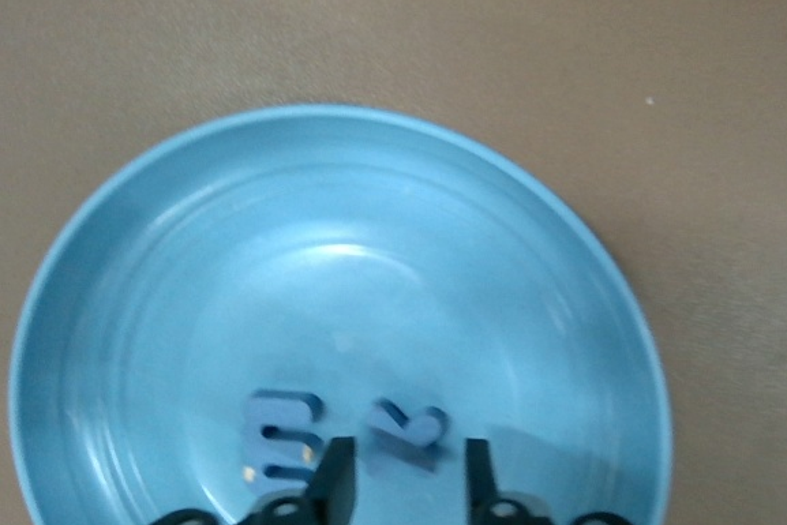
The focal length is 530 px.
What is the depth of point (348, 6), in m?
0.161
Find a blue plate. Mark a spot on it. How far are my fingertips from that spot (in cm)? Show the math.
Where the fingertips would meet: at (407, 488), depth ≈ 16.4 cm
Blue plate: at (408, 487), depth ≈ 17.9 cm
Forward = object depth - fingertip depth = 17.9 - 16.4 = 1.5 cm
Right of the fingertips ≈ -0.1 cm
Down from the fingertips ≈ 0.5 cm
Total distance = sqrt(forward^2 + right^2 + down^2) = sqrt(1.5^2 + (-0.1)^2 + 0.5^2) = 1.6 cm
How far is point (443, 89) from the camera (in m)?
0.163
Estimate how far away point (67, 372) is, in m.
0.168
